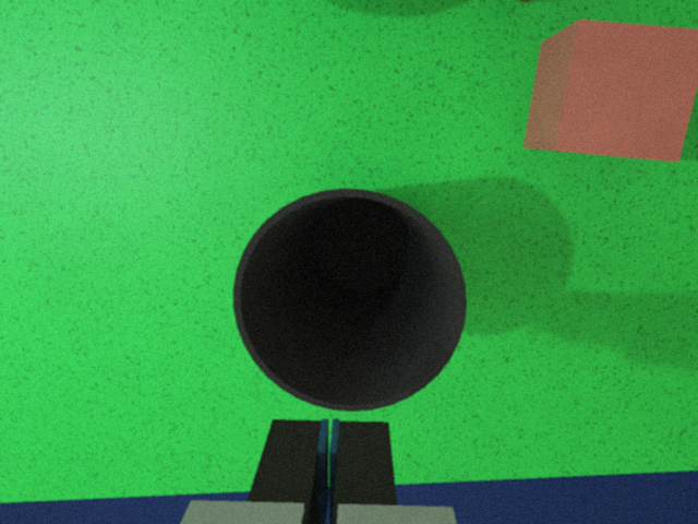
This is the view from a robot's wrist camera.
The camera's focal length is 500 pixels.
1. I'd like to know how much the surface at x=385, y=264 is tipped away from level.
Around 0°.
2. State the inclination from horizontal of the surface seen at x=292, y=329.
Around 83°.
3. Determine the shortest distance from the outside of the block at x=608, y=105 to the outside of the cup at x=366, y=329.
Around 68 mm.
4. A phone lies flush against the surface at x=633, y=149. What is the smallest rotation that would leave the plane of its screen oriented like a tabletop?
Around 0°.
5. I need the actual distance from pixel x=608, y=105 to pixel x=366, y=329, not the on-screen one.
Around 152 mm.
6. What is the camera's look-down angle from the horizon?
Around 76°.
